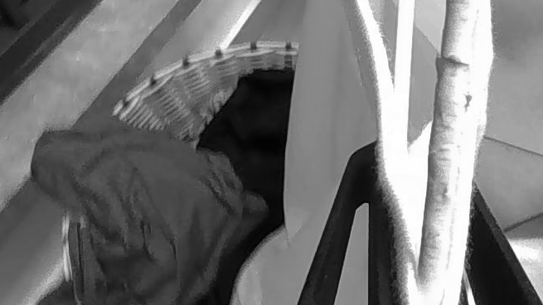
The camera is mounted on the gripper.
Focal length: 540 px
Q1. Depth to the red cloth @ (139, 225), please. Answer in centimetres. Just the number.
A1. 49.5

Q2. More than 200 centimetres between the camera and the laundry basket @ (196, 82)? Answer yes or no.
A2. no

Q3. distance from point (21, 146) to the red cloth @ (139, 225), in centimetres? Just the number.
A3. 24.2

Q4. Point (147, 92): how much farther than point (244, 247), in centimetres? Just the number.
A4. 9.5

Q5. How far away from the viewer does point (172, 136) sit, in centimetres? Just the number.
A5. 56.8

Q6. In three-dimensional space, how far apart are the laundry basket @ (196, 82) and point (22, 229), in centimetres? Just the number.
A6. 25.8

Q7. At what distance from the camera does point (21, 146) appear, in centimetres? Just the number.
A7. 65.9

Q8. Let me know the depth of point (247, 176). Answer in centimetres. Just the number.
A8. 57.0

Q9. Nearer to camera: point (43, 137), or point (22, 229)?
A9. point (43, 137)

